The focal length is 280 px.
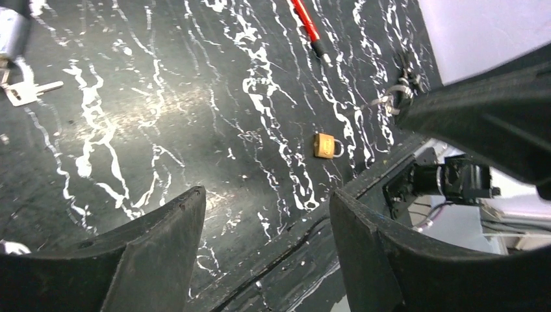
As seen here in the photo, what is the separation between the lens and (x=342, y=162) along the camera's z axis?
47.2cm

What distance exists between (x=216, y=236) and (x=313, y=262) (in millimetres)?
167

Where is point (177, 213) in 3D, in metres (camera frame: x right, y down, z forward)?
(-0.034, 0.020, 0.102)

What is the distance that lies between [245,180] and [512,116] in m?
0.283

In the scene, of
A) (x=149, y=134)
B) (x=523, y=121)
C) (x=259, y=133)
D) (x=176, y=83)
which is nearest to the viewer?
(x=523, y=121)

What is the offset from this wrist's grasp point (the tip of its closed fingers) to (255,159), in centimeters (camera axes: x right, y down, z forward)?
(-1.7, -1.7, 23.2)

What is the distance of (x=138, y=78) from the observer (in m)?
0.307

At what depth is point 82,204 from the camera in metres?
0.271

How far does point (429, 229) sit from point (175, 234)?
63.7 cm

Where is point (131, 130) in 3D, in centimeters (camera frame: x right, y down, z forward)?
(-14.9, -3.0, 30.0)

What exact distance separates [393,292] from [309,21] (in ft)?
1.485

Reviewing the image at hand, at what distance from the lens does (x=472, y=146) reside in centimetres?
15.3

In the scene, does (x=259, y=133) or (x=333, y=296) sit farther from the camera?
(x=333, y=296)

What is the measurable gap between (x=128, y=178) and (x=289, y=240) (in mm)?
229

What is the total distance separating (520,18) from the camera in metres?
0.562

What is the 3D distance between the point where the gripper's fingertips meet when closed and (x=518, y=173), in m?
0.138

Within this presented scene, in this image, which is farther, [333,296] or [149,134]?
[333,296]

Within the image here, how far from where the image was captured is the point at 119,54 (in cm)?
29.9

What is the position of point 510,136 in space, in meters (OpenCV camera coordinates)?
(0.128, -0.012, 0.148)

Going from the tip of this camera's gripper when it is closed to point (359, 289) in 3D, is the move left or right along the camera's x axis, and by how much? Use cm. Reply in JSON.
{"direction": "right", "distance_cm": 3.3}

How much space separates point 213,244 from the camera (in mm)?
341

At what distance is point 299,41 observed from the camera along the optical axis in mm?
439

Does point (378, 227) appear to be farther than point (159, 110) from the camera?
No

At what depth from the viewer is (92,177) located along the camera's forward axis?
0.278m

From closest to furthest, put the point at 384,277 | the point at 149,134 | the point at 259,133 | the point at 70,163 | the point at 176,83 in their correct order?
the point at 384,277, the point at 70,163, the point at 149,134, the point at 176,83, the point at 259,133

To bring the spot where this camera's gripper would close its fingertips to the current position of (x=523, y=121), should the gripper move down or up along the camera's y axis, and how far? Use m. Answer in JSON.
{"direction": "up", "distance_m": 0.036}

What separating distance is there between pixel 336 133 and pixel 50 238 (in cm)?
39.6
